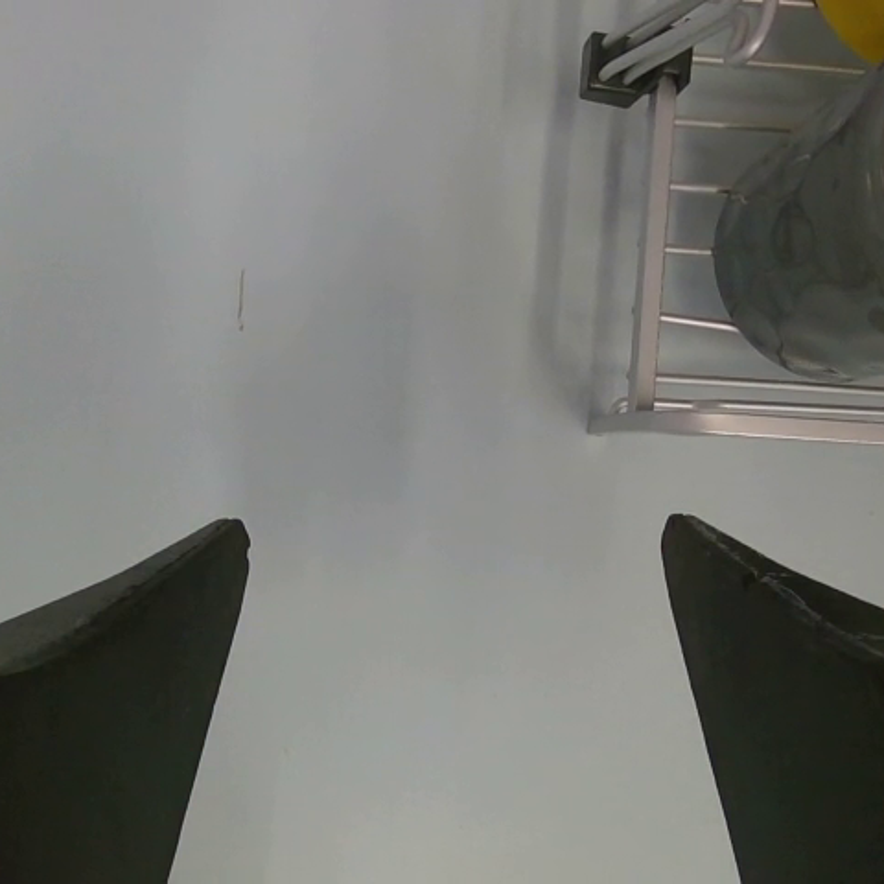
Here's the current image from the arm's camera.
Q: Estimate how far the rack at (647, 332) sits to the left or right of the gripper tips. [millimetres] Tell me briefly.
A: 64 millimeters to the right, approximately.
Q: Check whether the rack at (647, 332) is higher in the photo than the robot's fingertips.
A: Yes.
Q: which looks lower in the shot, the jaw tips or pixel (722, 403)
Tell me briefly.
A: The jaw tips are lower in the shot.
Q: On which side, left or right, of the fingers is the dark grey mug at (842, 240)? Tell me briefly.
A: Right, that's it.
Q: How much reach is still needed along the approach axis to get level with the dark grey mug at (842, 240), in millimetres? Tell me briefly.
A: 79 millimeters.
